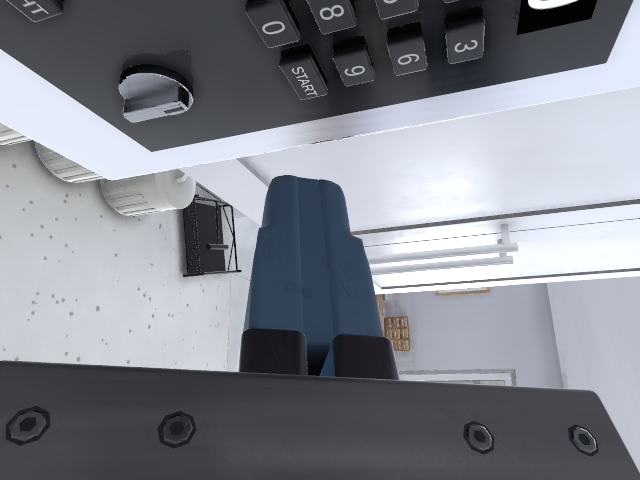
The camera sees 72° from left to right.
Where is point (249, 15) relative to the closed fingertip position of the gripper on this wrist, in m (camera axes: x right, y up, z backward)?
(-0.020, 0.082, -0.038)

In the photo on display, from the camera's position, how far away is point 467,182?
538 millimetres

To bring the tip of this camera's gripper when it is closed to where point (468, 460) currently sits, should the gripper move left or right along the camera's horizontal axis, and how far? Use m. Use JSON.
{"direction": "right", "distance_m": 0.028}

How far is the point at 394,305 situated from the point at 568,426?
4661mm

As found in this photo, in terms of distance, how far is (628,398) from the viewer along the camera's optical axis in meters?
2.31

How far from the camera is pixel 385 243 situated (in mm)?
761

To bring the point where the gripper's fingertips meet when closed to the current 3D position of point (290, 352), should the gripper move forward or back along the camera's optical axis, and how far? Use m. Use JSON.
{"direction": "back", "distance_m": 0.055}

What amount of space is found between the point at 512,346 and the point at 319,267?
4.57 metres

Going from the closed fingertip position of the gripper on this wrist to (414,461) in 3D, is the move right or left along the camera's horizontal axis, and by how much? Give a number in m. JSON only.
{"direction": "right", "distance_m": 0.020}

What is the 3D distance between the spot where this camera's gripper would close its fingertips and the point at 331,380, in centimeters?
6.9

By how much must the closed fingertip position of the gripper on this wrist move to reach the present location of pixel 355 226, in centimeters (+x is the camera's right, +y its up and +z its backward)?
(6.2, 1.8, -56.1)

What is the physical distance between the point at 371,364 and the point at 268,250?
33 mm

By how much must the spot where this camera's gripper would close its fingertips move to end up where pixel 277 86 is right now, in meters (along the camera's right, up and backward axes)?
(-0.014, 0.072, -0.088)

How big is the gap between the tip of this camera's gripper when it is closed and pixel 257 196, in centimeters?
43.0

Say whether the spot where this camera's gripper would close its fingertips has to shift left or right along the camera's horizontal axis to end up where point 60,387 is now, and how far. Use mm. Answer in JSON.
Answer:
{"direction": "left", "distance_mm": 28}

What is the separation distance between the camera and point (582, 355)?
124.72 inches

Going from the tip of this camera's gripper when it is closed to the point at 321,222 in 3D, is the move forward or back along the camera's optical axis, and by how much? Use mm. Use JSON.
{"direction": "back", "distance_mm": 25}

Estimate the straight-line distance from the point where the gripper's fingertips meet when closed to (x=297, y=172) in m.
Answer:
0.38

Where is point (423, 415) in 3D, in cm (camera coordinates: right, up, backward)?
(1.6, -2.6, -6.7)

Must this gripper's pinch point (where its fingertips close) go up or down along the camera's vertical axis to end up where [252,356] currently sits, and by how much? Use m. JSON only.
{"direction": "down", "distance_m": 0.023}
